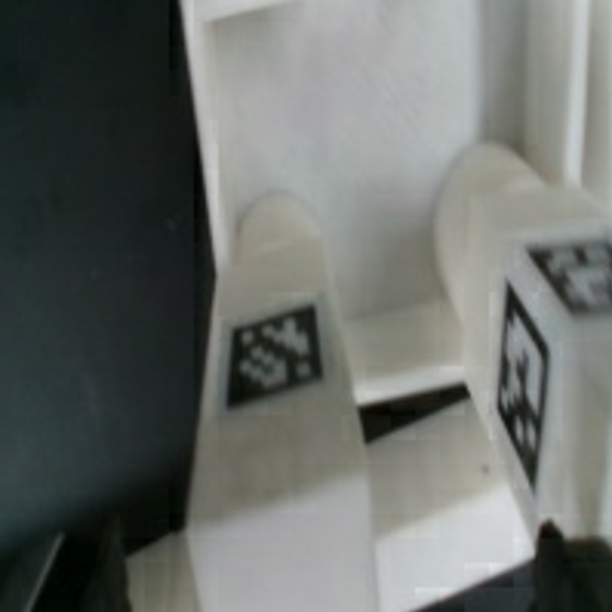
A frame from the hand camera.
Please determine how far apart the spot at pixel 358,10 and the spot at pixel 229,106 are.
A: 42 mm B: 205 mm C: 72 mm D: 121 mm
A: 42 mm
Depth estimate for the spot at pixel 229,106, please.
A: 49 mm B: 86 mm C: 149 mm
C: 149 mm
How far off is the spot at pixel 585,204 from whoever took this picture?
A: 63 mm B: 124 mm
B: 124 mm
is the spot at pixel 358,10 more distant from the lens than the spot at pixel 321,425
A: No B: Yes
B: Yes
